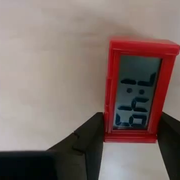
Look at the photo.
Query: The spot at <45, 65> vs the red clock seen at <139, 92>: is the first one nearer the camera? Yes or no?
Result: no
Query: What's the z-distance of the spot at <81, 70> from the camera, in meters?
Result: Looks like 0.118 m.
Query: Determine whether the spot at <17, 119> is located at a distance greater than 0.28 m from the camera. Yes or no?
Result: no
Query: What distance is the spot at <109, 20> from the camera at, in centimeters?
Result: It's roughly 10.2 cm from the lens.
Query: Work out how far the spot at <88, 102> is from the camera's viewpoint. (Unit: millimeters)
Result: About 128 mm.
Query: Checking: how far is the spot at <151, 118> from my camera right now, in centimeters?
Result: About 9.3 cm.
